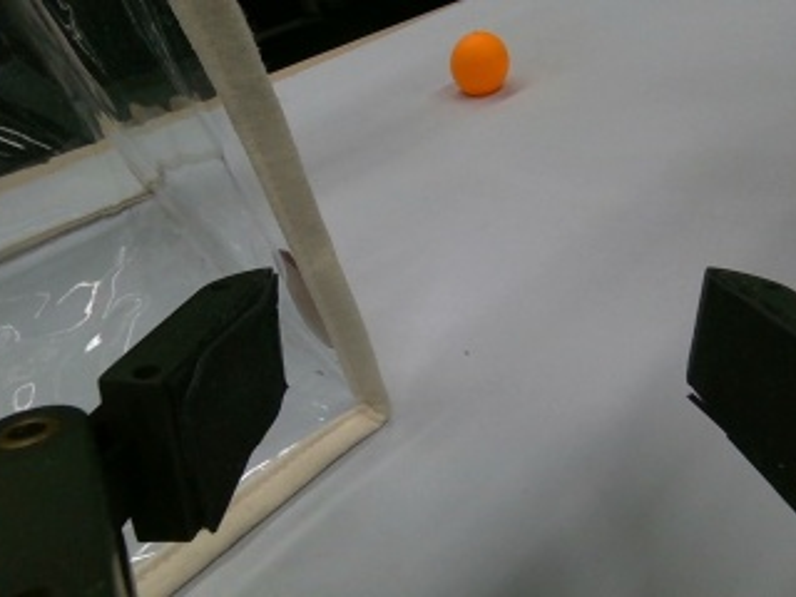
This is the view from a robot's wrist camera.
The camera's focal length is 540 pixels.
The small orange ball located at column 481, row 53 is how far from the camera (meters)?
0.351 m.
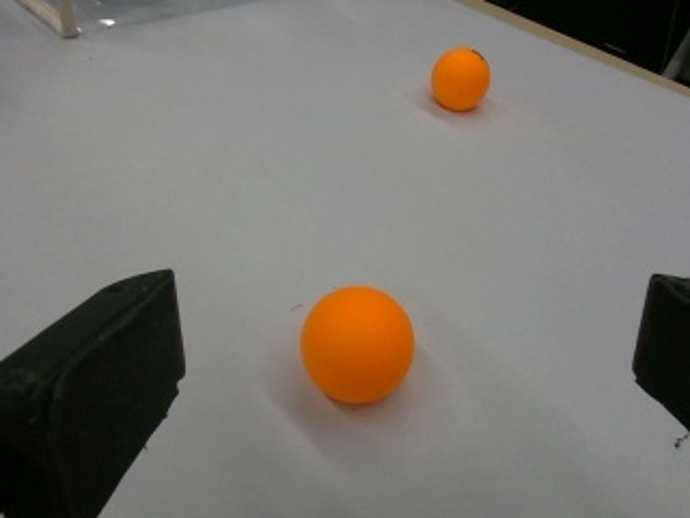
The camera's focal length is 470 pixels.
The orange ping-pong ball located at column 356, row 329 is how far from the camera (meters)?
0.147 m.
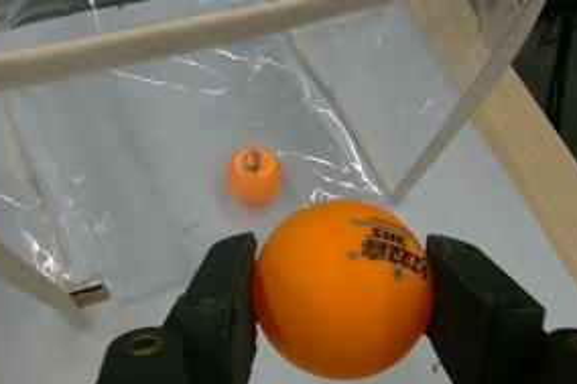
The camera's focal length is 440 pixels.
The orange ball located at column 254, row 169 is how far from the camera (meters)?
0.296 m.
